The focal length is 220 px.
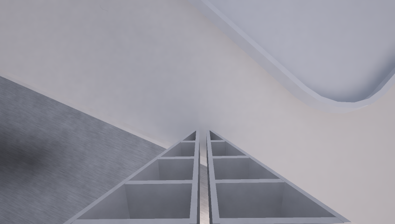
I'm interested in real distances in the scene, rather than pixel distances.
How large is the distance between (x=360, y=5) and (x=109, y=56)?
0.183 m

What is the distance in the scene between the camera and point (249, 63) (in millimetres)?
145

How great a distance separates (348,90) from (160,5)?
14.0 cm

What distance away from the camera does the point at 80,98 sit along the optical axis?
135mm

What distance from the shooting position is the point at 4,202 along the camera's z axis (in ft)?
2.912

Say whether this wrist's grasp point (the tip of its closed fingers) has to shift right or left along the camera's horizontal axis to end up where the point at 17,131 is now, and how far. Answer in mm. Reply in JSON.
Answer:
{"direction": "left", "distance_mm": 820}

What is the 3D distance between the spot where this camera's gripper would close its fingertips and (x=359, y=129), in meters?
0.098

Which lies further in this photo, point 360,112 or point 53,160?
point 53,160

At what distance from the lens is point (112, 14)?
0.154m

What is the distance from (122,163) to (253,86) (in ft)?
3.009

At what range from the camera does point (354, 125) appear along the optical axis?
0.439 ft

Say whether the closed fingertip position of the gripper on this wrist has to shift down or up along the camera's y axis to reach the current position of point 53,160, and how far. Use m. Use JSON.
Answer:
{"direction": "down", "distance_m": 0.193}

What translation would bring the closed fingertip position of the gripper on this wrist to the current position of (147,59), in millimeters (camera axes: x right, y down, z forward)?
(-36, -52, 23)

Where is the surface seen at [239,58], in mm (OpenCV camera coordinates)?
(29, -36, 146)

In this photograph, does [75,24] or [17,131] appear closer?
[75,24]

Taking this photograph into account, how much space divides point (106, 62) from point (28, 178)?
3.490 feet

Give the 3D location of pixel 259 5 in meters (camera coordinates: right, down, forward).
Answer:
(0.045, -0.077, 0.156)

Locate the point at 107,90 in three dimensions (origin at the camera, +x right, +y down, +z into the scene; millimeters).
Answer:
(-57, -13, 137)

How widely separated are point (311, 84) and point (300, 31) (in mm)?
41

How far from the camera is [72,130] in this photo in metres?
0.984

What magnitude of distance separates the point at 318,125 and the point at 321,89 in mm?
23

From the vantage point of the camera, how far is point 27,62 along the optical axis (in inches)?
5.56

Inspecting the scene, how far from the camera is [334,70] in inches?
5.58

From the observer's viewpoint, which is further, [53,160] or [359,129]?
[53,160]

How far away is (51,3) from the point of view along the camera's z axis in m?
0.156
